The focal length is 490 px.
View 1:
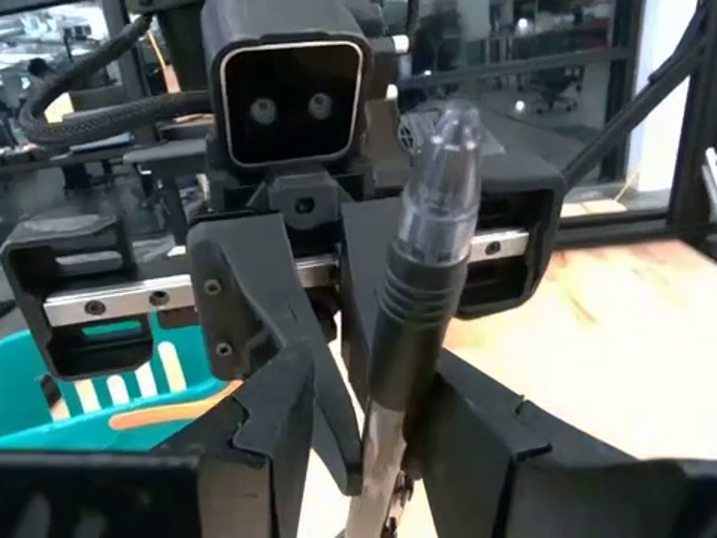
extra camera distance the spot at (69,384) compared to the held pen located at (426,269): 331 millimeters
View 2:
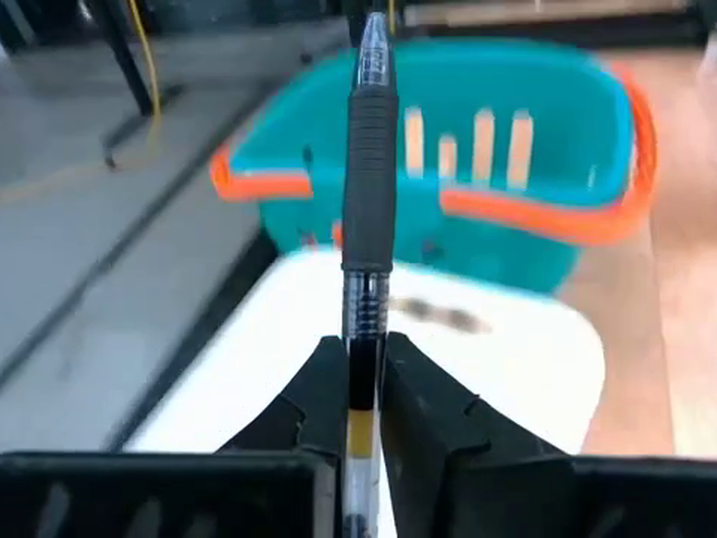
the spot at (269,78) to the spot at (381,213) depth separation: 2603 millimeters
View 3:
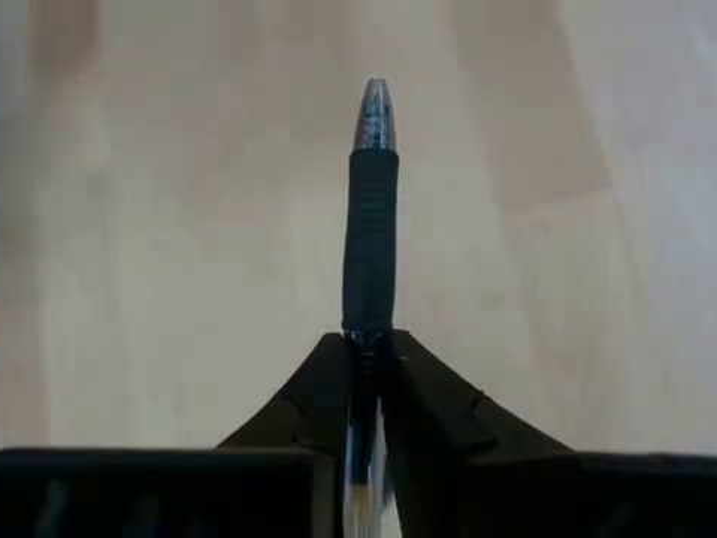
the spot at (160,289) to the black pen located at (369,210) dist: 171 millimeters
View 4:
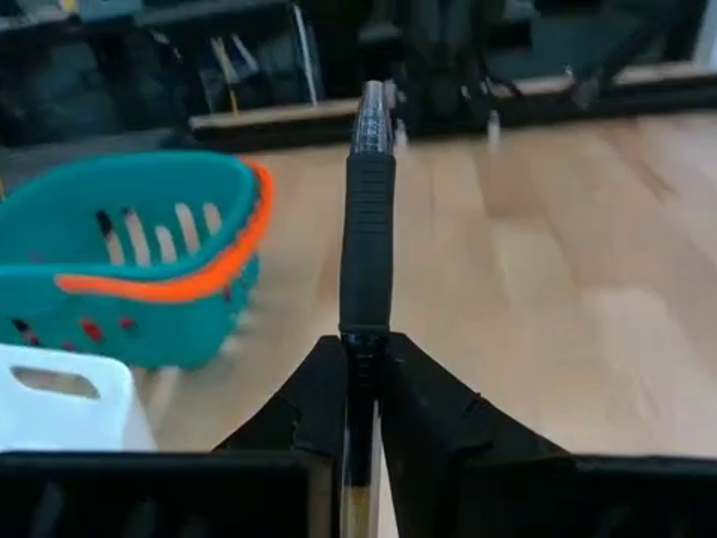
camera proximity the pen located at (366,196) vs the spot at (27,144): the pen located at (366,196)
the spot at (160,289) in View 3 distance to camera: 233 millimeters
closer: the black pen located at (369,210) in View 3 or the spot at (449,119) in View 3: the black pen located at (369,210) in View 3
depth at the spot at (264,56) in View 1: 141 millimeters
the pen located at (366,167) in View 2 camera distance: 95 millimeters
